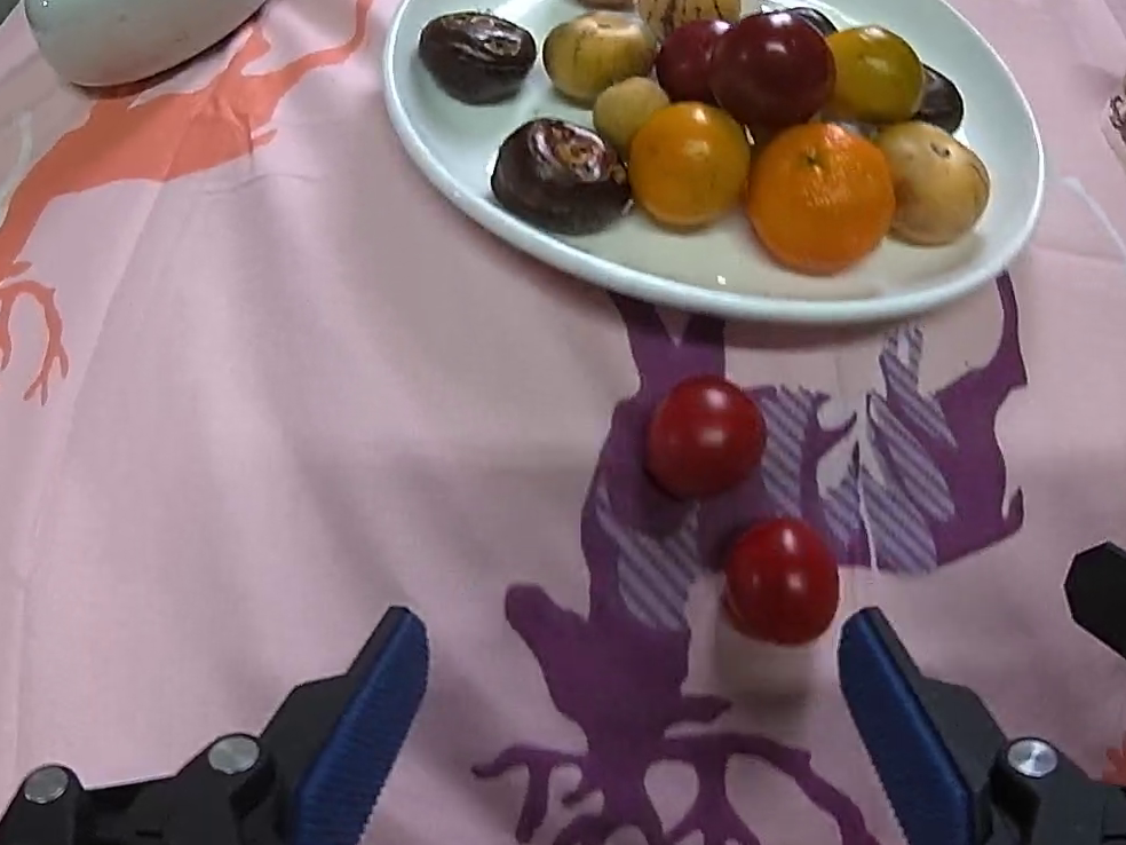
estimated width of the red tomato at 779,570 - 2.8 cm.
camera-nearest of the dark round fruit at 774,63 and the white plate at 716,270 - The dark round fruit.
